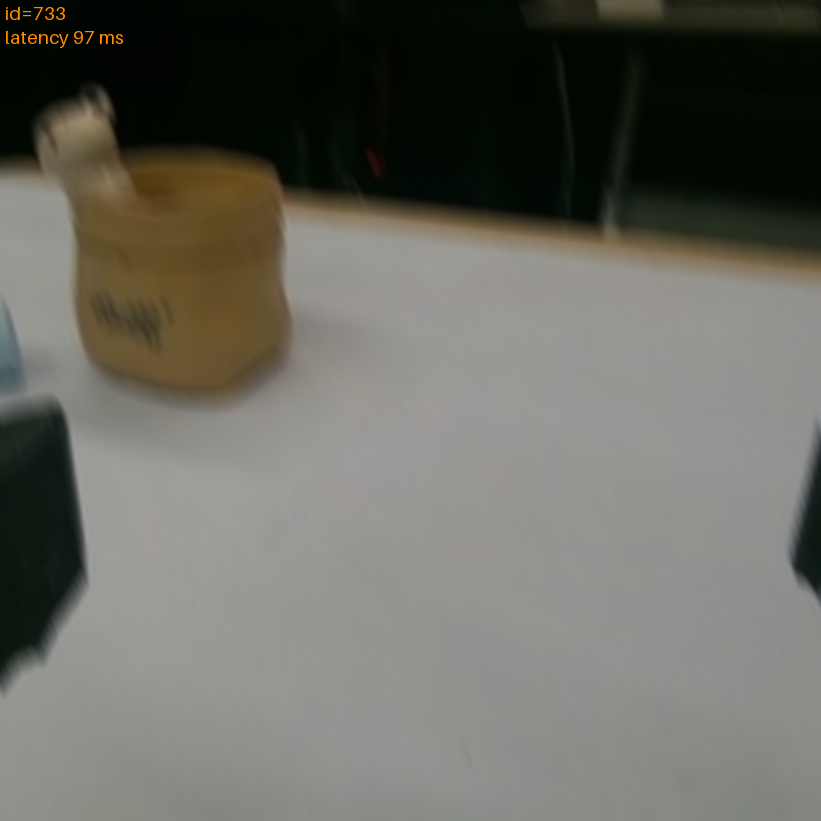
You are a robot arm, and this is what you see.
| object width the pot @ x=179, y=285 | 3 in |
